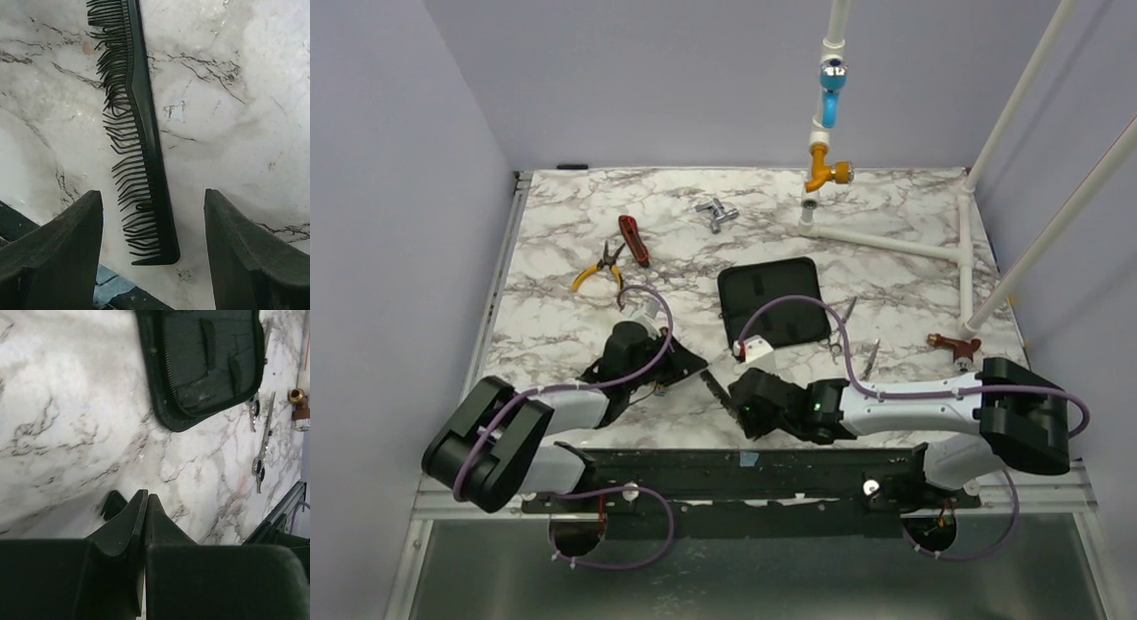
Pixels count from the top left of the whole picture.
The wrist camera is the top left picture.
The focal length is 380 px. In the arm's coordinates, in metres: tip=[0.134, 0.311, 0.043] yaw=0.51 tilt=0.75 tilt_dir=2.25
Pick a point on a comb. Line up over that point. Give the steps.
Comb: at (126, 90)
Going straight down, the gripper lands at: (164, 182)
Offset right in the image ≈ -0.016 m
Offset up in the image ≈ 0.043 m
Image right, in the arm's axes = (cos(yaw), sin(yaw)) = (cos(0.51), sin(0.51)) = (0.873, 0.488)
Image up, in the arm's axes = (-sin(yaw), cos(yaw)) = (-0.488, 0.873)
Move = offset right × image right + offset up × image up = -0.016 × (0.873, 0.488) + 0.043 × (-0.488, 0.873) = (-0.035, 0.030) m
New position = tip + move = (0.134, 0.311) + (-0.035, 0.030) = (0.099, 0.341) m
Length of the move = √((-0.035)² + 0.030²) = 0.046 m
Already lined up (within 0.02 m)? 0.046 ≥ 0.02, so no
